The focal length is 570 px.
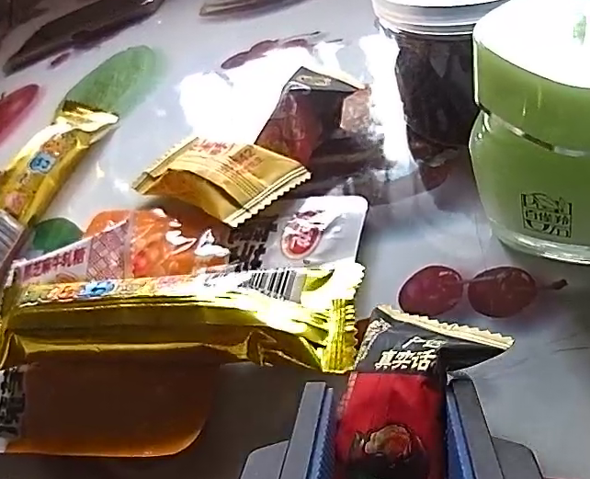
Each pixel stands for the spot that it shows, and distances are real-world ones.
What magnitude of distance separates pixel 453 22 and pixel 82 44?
14.32 inches

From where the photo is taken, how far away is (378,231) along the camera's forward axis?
185 mm

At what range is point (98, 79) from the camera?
0.358 metres

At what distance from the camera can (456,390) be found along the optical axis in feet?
0.364

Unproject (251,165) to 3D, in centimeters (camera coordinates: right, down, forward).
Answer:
(-1.6, -2.6, 20.0)

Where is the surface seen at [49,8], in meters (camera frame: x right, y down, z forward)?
(-0.293, -0.264, 0.576)

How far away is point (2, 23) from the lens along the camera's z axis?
63.1 cm

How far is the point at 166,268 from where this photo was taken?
194mm

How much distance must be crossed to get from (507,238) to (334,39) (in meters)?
0.175

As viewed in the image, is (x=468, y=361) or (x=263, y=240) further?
(x=263, y=240)

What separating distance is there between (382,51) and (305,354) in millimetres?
178

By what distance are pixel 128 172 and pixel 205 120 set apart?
0.045m

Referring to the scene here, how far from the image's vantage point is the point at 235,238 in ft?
0.632

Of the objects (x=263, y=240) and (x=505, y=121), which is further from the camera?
(x=263, y=240)

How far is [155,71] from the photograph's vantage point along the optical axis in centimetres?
33.4

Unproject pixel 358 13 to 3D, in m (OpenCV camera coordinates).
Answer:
(0.033, -0.130, 0.305)

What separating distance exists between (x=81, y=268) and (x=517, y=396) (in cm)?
14.6

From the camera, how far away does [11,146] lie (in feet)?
1.109

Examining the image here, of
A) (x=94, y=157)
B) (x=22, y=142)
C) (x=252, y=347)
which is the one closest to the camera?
(x=252, y=347)

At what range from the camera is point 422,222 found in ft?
0.597

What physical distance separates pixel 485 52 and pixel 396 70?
0.079 meters

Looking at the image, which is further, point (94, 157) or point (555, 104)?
point (94, 157)

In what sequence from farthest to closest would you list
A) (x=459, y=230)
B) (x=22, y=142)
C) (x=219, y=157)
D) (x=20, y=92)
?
(x=20, y=92), (x=22, y=142), (x=219, y=157), (x=459, y=230)
